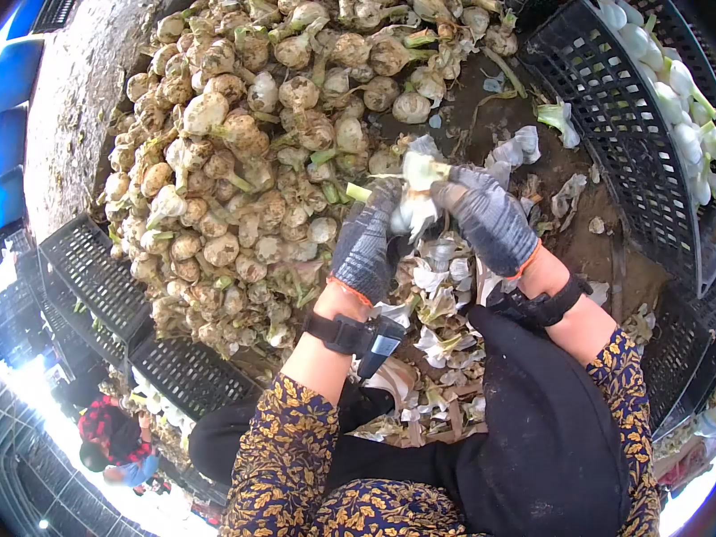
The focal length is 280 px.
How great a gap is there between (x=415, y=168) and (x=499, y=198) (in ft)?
0.276

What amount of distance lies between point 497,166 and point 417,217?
0.202m

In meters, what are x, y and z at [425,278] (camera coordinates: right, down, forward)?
(0.106, 0.016, 0.422)

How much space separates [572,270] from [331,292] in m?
0.459

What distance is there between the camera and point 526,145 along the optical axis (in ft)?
1.098

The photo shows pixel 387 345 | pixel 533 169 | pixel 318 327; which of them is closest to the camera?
pixel 318 327

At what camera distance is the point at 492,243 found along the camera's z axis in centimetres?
20.4

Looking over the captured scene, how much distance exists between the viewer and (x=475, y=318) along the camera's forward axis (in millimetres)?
293

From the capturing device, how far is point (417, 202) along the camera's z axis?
9.94 inches

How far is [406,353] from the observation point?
1.875ft

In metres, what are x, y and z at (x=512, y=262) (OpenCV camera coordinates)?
(0.130, -0.005, 0.206)

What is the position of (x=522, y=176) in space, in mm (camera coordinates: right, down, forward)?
(263, -146, 363)

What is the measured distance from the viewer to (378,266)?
0.268 meters

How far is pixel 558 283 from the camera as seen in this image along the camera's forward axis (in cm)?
19.3

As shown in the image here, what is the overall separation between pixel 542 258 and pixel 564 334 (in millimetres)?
75

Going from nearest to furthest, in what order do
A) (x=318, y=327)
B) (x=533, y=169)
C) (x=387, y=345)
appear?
(x=318, y=327)
(x=387, y=345)
(x=533, y=169)

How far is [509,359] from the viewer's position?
8.80 inches

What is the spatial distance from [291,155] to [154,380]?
618 mm

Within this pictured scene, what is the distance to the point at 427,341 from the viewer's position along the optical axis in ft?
1.716

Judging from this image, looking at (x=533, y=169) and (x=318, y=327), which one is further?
(x=533, y=169)

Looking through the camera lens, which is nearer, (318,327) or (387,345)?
(318,327)

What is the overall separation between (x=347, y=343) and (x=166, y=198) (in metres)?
0.304

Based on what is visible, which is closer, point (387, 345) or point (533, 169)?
point (387, 345)
